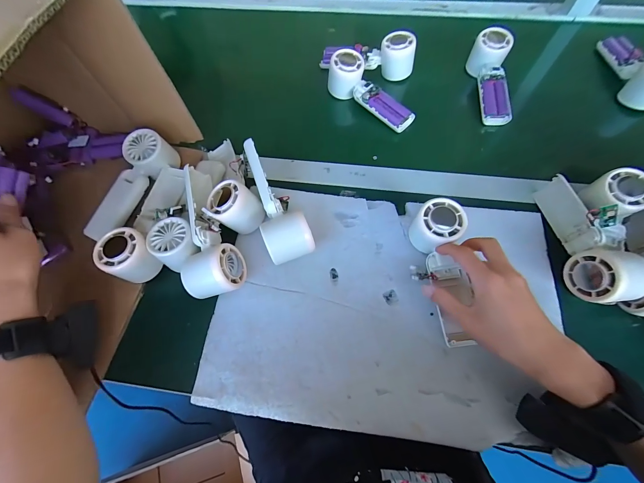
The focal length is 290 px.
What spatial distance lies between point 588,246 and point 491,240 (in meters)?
0.132

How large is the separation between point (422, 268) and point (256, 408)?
0.817ft

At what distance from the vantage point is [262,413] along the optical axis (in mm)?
311

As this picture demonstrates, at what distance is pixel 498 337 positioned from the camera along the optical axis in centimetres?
26.8

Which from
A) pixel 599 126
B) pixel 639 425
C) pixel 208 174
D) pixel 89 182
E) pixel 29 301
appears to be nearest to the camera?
pixel 639 425

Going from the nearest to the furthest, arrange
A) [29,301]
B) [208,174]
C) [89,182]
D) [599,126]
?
[29,301] → [208,174] → [89,182] → [599,126]

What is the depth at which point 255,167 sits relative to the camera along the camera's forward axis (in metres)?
0.359

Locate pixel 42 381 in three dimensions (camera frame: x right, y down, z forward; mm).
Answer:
(-249, 125, 255)

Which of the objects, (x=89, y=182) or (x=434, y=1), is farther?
(x=434, y=1)

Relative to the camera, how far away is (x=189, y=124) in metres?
0.423

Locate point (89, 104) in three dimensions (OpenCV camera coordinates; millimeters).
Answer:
(-350, -205, 429)

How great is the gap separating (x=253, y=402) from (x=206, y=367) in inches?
2.69

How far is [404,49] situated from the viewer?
1.566 ft

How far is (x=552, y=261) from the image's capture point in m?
0.351

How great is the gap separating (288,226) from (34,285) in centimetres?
26.1

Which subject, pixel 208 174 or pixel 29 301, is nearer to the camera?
pixel 29 301

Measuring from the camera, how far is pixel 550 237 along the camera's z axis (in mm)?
367

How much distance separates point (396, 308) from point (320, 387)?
126 millimetres

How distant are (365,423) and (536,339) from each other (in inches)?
7.23

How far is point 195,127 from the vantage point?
0.427m

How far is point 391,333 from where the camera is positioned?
33.4 centimetres

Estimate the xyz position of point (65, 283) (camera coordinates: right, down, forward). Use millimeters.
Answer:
(-345, 56, 384)

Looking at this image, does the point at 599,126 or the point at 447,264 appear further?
the point at 599,126
